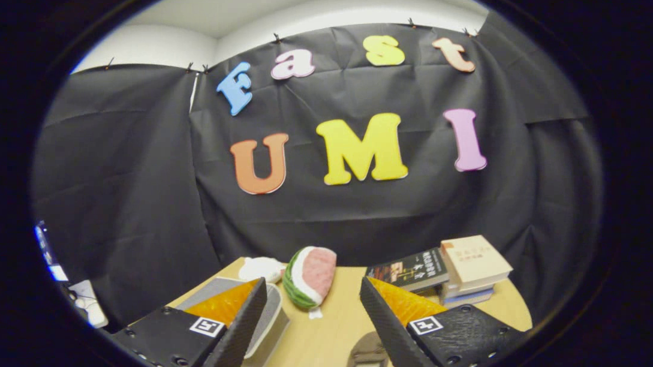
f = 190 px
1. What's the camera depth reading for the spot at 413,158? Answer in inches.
approx. 29.0 inches
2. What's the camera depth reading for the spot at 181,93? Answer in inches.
approx. 34.8 inches
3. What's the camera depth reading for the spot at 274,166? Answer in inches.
approx. 35.5 inches
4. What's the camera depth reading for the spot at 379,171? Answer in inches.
approx. 30.6 inches
